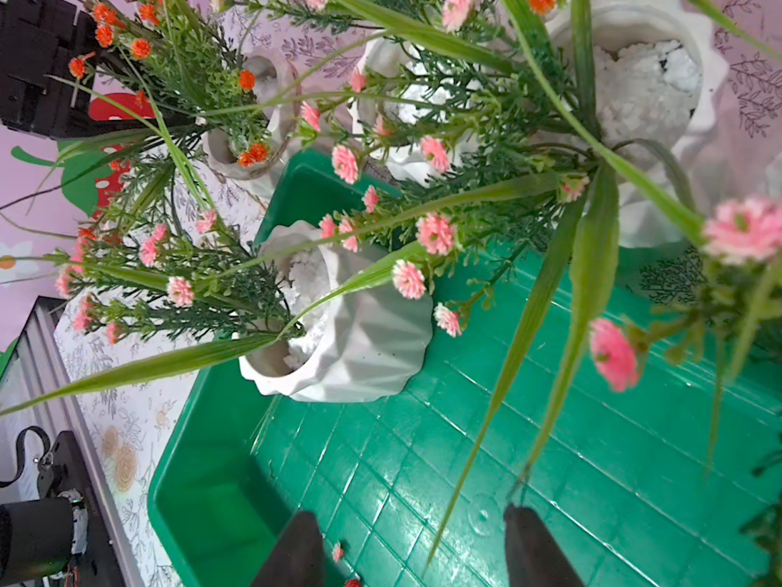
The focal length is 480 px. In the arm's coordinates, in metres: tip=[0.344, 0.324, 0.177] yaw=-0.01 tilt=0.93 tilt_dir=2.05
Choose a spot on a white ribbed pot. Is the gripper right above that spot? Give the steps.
White ribbed pot: pixel (354, 345)
Going straight down, the gripper lands at: (598, 487)
Offset right in the picture ≈ -0.096 m
Offset up in the picture ≈ 0.061 m
Picture right, in the arm's axes = (cos(yaw), sin(yaw)) = (cos(-0.01), sin(-0.01)) = (1.000, -0.010)
Picture up, in the arm's axes = (-sin(yaw), cos(yaw)) = (0.010, 1.000)
Move = offset right × picture right + offset up × picture up = -0.096 × (1.000, -0.010) + 0.061 × (0.010, 1.000) = (-0.095, 0.062) m
Goal = tip + move = (0.344, 0.324) + (-0.095, 0.062) = (0.249, 0.386) m
Distance to move = √((-0.095)² + 0.062²) = 0.113 m
Lined up (within 0.02 m)? 0.113 ≥ 0.02, so no
